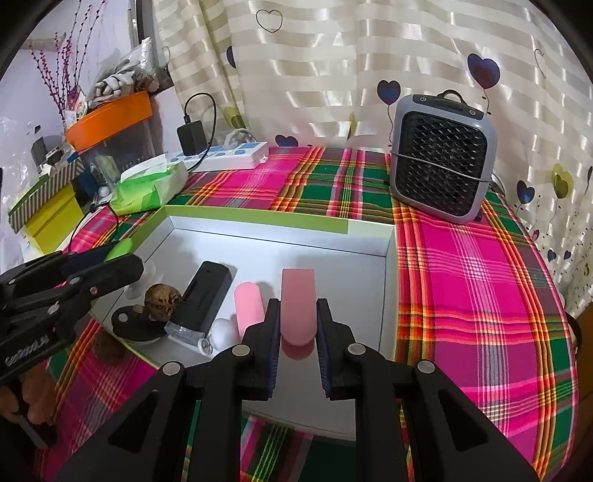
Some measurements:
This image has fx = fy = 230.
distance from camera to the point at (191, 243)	22.6cm
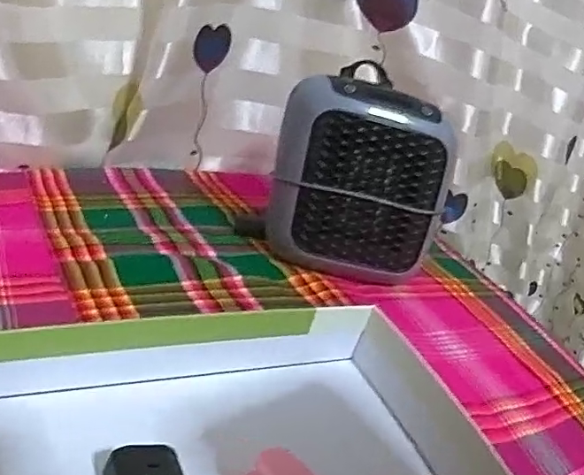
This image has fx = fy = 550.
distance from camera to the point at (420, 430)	24.5cm
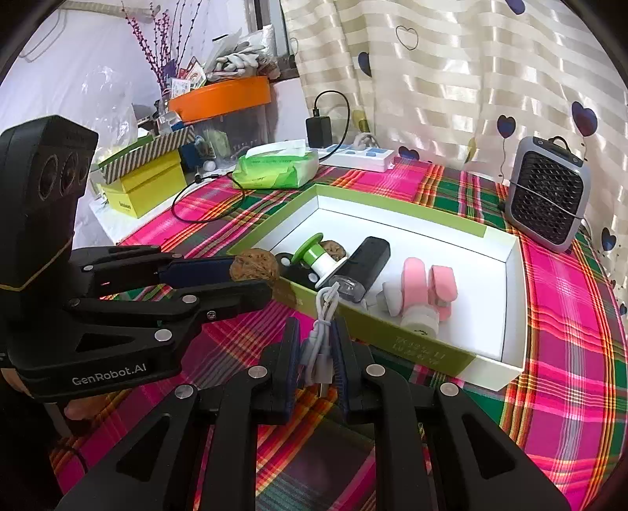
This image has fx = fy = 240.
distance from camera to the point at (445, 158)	40.7cm
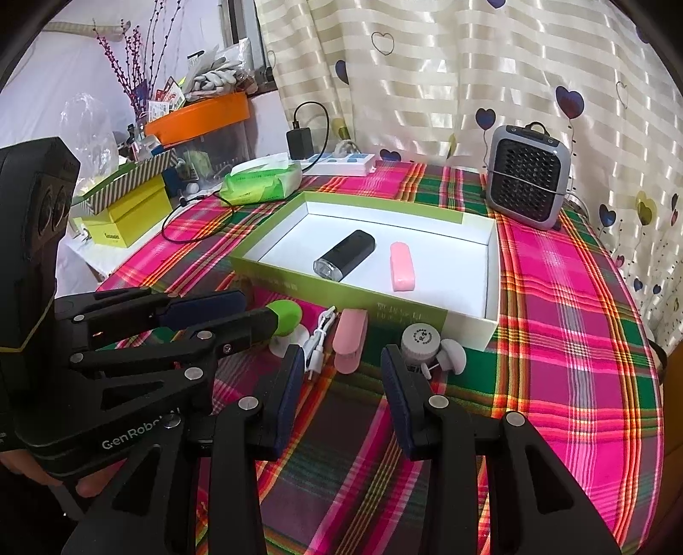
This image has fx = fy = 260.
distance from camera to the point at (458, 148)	43.0cm
